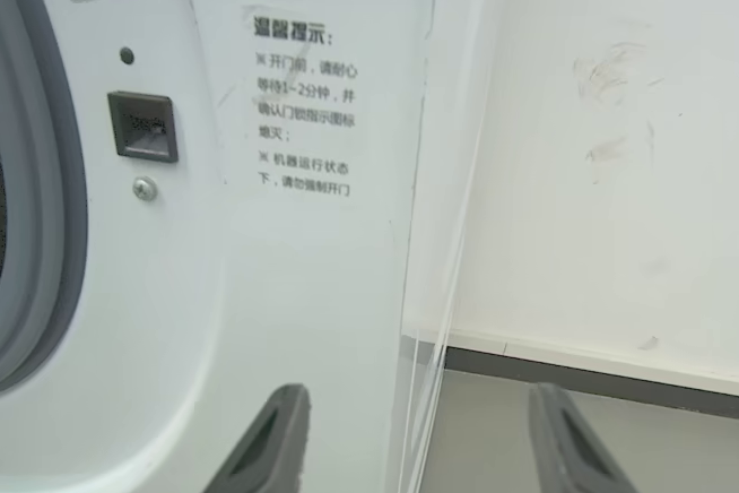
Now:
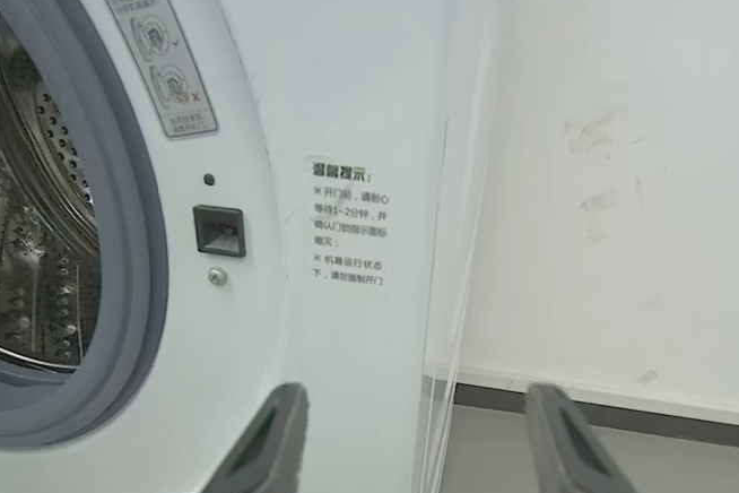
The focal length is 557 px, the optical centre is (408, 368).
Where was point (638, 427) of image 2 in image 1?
[638, 397]
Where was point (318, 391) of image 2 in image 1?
[270, 338]
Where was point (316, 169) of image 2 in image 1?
[259, 26]
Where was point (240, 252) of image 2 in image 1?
[170, 156]
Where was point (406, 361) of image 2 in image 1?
[380, 303]
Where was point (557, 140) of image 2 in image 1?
[565, 81]
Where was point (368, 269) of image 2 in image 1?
[331, 174]
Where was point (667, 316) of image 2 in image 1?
[674, 279]
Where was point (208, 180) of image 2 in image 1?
[126, 56]
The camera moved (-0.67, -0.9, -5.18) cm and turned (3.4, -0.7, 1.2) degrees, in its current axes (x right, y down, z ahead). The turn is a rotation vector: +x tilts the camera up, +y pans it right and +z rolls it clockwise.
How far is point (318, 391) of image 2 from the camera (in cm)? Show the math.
Match in image 1: (270, 338)
Lens distortion: small
With the camera's turn undone = (270, 338) rotated by (-3.4, 0.7, -1.2) degrees = (277, 374)
Disparity in x = 277 - 318 = -41 px
Pixels from centre = 277 - 408 = -131 px
Depth = (focal length * move right - pixels from centre * move ahead) / disparity = (557 * (-0.67) - (-131) * (-5.18)) / (-41) = (-373.19 - 678.58) / (-41) = -1051.77 / (-41) = 25.7 cm
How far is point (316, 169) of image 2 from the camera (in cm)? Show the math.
Match in image 1: (259, 26)
Lens distortion: small
With the camera's turn undone = (259, 26) rotated by (-3.4, 0.7, -1.2) degrees = (265, 74)
Disparity in y = 74 - 169 = -95 px
Pixels from centre = 74 - 368 = -294 px
Depth = (focal length * move down - pixels from centre * move ahead) / disparity = (557 * (-0.9) - (-294) * (-5.18)) / (-95) = (-501.3 - 1522.92) / (-95) = -2024.22 / (-95) = 21.3 cm
